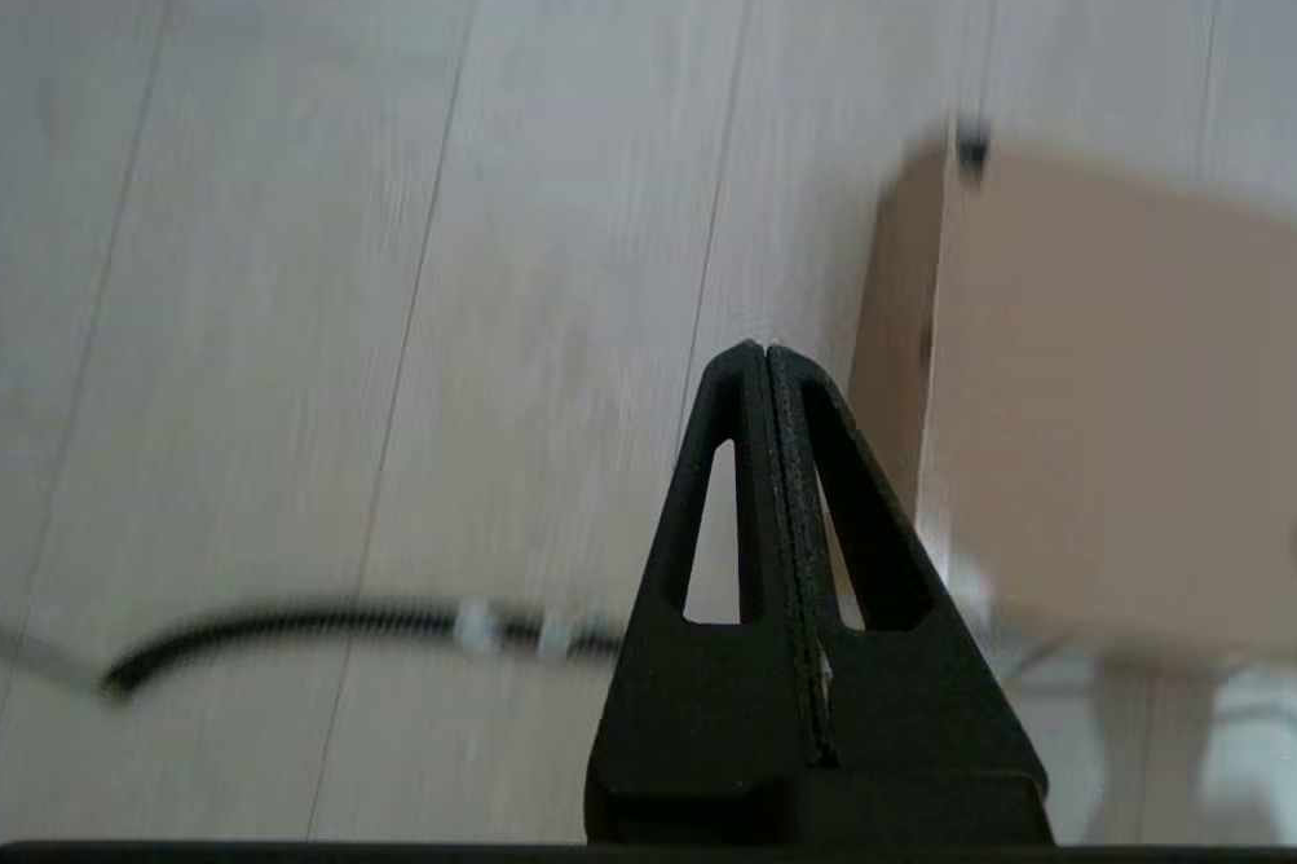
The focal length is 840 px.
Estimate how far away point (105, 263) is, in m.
0.593
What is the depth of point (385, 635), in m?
0.599
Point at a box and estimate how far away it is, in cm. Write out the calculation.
Pixel: (1124, 361)
Edges: (1102, 641), (1199, 189)
Span in the image = sqrt((1199 - 1102)^2 + (641 - 189)^2) = 462 px
Actual span: about 31.6 cm
Distance = focal length * actual span / span in the image = 840 * 31.6 / 462 = 57.5 cm
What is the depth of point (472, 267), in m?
0.629
